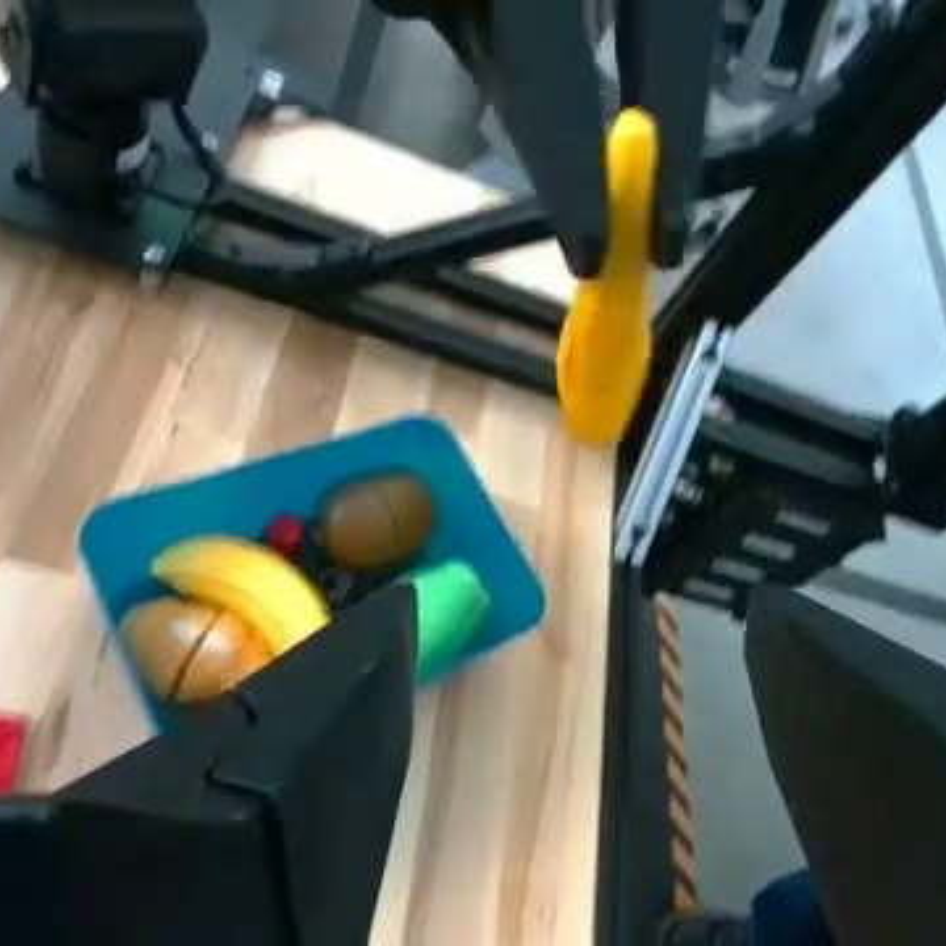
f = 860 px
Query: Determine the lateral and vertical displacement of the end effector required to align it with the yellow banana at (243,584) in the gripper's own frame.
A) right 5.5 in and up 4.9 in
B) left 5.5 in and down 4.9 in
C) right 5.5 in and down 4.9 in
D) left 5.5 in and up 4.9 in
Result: B
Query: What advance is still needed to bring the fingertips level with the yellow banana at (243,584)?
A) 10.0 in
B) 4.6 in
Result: A
